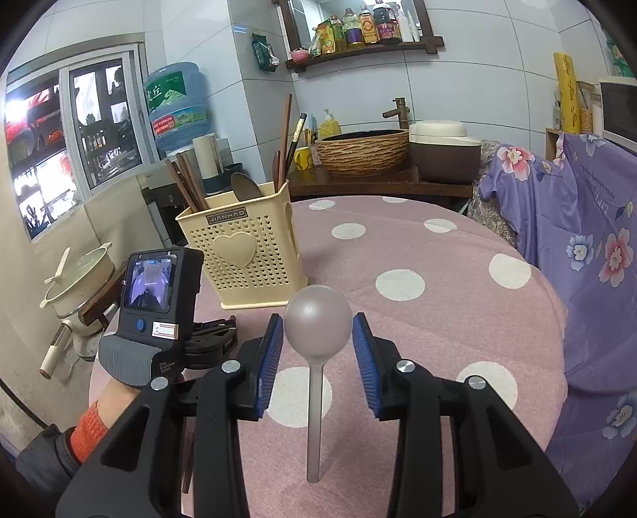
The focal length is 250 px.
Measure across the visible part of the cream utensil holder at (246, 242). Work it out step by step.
Actual size ≈ 16.8 cm
Opposite edges: (229, 192), (253, 307)
Apparent size = √((253 - 229)² + (307 - 192)²) = 117 px
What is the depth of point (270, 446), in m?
0.170
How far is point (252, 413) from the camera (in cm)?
6.5
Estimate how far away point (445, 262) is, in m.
0.346
